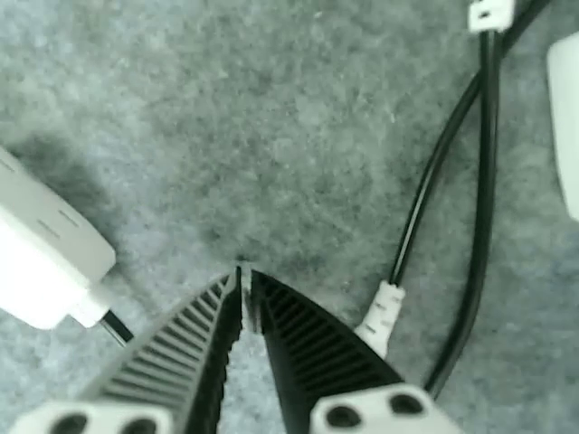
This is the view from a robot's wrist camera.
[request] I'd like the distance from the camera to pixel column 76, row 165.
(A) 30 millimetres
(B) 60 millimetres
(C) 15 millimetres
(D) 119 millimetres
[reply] D
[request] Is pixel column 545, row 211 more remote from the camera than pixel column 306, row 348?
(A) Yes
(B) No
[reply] A
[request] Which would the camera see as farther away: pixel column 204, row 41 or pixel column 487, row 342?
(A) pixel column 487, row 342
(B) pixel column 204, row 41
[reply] A
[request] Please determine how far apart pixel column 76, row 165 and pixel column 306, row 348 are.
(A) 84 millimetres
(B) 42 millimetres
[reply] A
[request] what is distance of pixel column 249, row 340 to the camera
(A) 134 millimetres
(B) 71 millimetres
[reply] A
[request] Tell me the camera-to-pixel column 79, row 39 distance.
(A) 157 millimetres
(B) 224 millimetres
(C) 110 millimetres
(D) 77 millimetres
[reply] C
